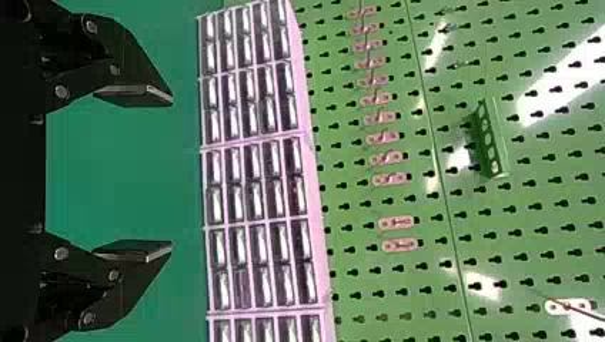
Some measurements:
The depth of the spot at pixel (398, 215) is 693 millimetres.
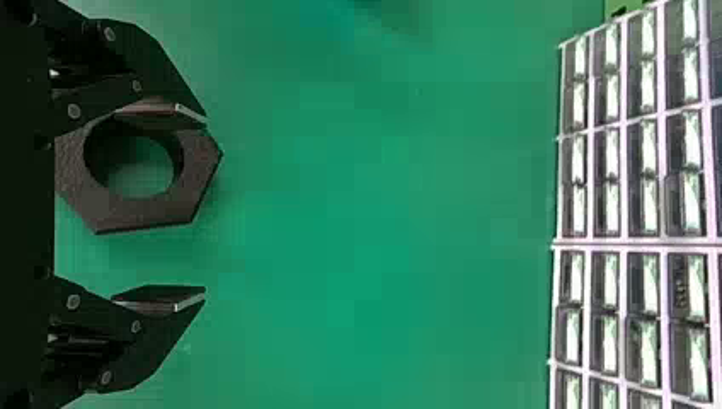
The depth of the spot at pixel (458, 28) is 459 millimetres.
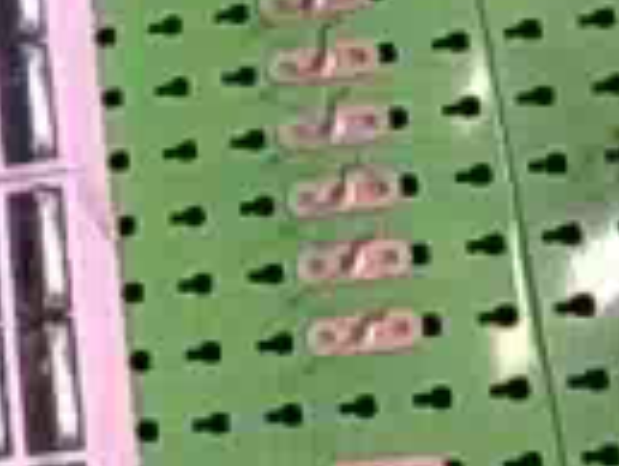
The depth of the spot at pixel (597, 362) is 728 millimetres.
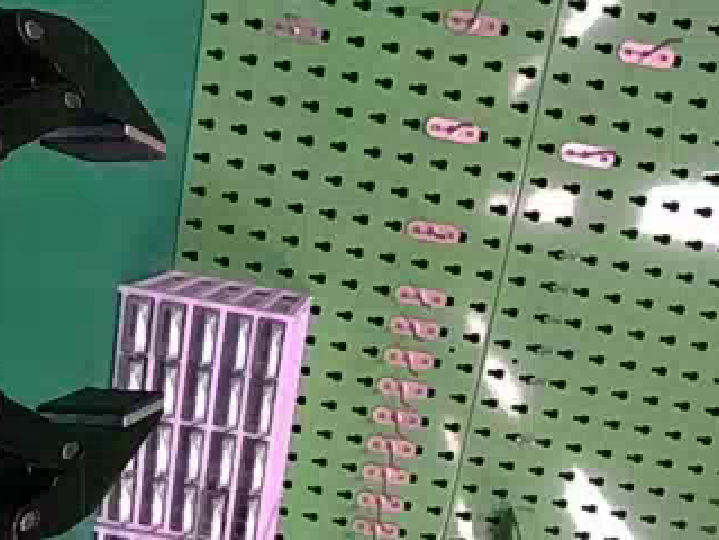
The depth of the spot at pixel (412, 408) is 766 millimetres.
